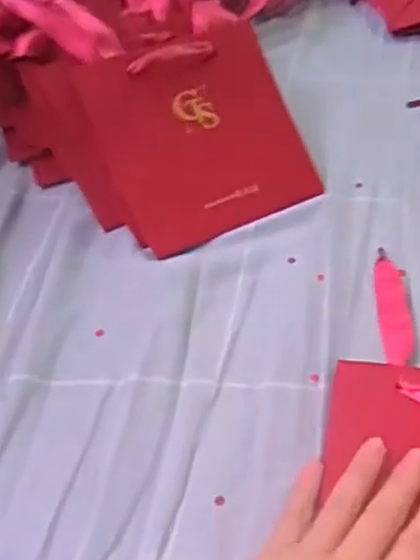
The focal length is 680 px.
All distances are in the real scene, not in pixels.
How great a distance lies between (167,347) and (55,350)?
0.218ft

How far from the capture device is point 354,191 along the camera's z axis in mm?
500

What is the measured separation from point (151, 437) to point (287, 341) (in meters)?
0.10

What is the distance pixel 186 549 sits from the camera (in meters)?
0.34

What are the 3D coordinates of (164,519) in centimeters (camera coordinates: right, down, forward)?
(-2.2, 12.0, 34.6)

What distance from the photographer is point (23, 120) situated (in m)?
0.53

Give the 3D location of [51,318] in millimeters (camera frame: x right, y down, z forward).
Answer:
(-98, 24, 437)

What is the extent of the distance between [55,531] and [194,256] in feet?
0.64

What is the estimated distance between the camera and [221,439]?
0.37 metres

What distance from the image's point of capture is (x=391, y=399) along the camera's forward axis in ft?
1.22

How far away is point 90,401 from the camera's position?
0.39 m

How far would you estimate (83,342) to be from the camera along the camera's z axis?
0.42m

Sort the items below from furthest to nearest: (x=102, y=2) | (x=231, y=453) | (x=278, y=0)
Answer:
(x=278, y=0), (x=102, y=2), (x=231, y=453)

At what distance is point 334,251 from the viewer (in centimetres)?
46.0

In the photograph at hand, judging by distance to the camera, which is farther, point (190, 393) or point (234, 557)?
point (190, 393)

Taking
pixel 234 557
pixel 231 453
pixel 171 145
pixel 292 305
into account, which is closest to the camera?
pixel 234 557

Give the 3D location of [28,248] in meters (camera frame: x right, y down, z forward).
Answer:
(-0.121, -0.021, 0.478)

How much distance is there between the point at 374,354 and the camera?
39.9 centimetres

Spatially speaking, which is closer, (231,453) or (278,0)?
(231,453)

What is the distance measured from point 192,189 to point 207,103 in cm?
6.4

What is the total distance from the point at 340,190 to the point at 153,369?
0.650 feet

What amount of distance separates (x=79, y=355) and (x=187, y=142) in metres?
0.17

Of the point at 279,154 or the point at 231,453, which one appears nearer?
the point at 231,453
